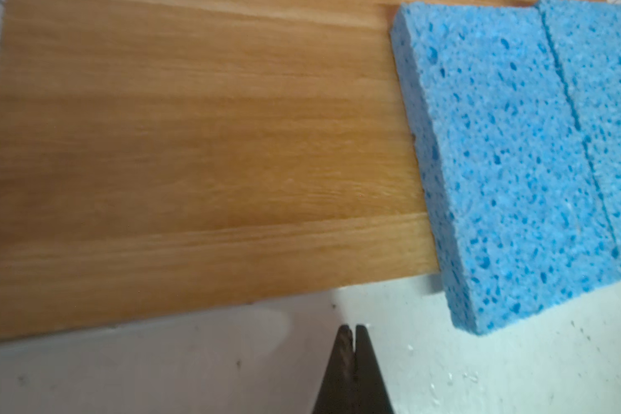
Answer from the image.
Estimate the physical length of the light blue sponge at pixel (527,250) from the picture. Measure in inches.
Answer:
5 in.
